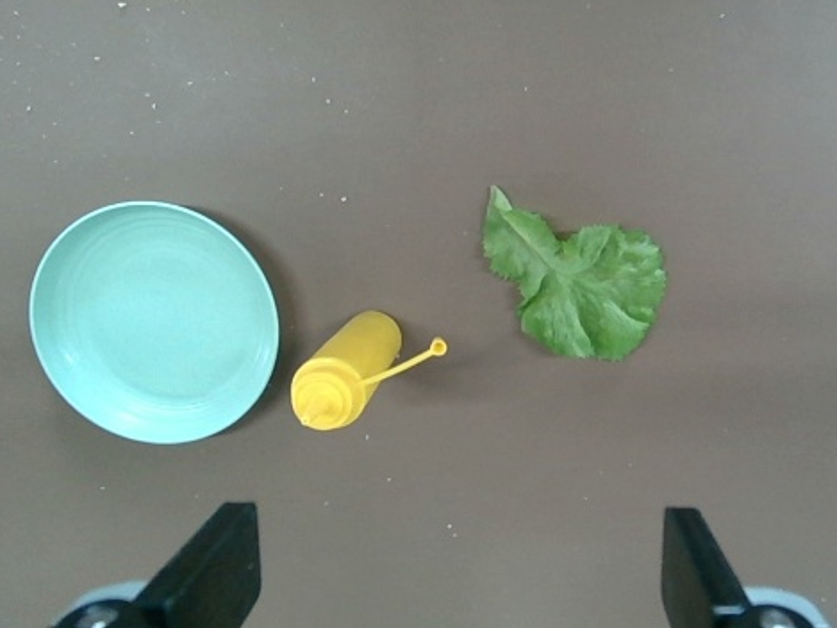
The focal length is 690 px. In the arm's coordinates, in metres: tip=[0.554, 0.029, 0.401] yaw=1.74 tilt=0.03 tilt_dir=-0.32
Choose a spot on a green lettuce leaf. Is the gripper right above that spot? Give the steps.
Green lettuce leaf: at (579, 279)
Spot straight below the gripper: (501, 277)
Offset right in the image ~ 0.062 m
Offset up in the image ~ 0.000 m
Image right, in the arm's axes = (cos(yaw), sin(yaw)) = (cos(1.74), sin(1.74)) = (-0.168, 0.986)
Image up, in the arm's axes = (-sin(yaw), cos(yaw)) = (-0.986, -0.168)
Move = offset right * image right + offset up * image up = 0.062 * (-0.168, 0.986) + 0.000 * (-0.986, -0.168) = (-0.010, 0.061) m
Goal = tip + move = (0.554, 0.029) + (-0.010, 0.061) = (0.544, 0.090) m
Distance to move = sqrt((-0.010)**2 + 0.061**2) = 0.062 m
Lined up (within 0.02 m)? 0.062 >= 0.02, so no
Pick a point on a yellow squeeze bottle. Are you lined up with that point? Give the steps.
Yellow squeeze bottle: at (345, 375)
Spot straight below the gripper: (501, 277)
Offset right in the image ~ -0.094 m
Offset up in the image ~ -0.039 m
Image right, in the arm's axes = (cos(yaw), sin(yaw)) = (cos(1.74), sin(1.74)) = (-0.168, 0.986)
Image up, in the arm's axes = (-sin(yaw), cos(yaw)) = (-0.986, -0.168)
Move = offset right * image right + offset up * image up = -0.094 * (-0.168, 0.986) + (-0.039) * (-0.986, -0.168) = (0.054, -0.086) m
Goal = tip + move = (0.554, 0.029) + (0.054, -0.086) = (0.608, -0.057) m
Distance to move = sqrt(0.054**2 + (-0.086)**2) = 0.102 m
Lined up (within 0.02 m)? 0.102 >= 0.02, so no
